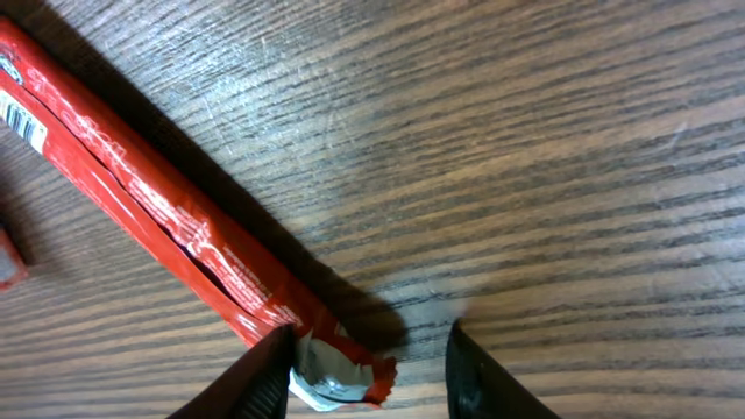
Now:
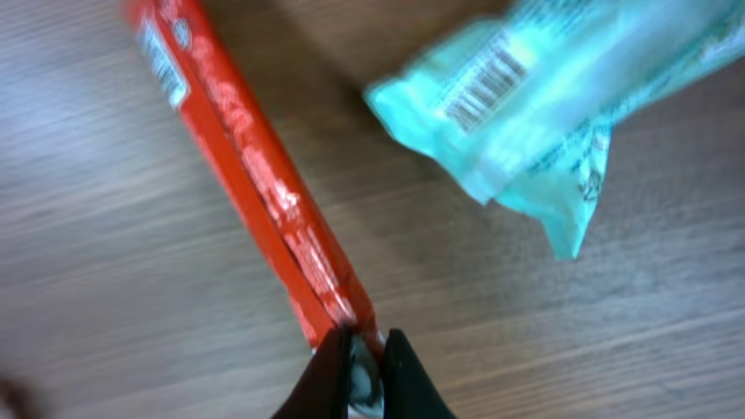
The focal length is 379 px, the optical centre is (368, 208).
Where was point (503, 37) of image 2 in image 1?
out of view
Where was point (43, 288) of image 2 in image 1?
out of view
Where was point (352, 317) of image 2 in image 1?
on the gripper
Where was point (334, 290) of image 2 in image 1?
moved
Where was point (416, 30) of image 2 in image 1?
out of view
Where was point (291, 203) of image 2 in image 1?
moved
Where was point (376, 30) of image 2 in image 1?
out of view
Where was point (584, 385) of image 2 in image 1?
out of view
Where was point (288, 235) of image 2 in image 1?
moved
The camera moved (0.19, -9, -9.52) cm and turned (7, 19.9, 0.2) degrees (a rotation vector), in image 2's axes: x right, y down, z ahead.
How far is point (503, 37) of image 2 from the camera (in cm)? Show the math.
Same point in image 1: out of view, so can't triangulate
Estimated depth ≈ 10.1 cm
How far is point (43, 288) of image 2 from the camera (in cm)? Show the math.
Same point in image 1: out of view, so can't triangulate
Estimated depth ≈ 15.3 cm
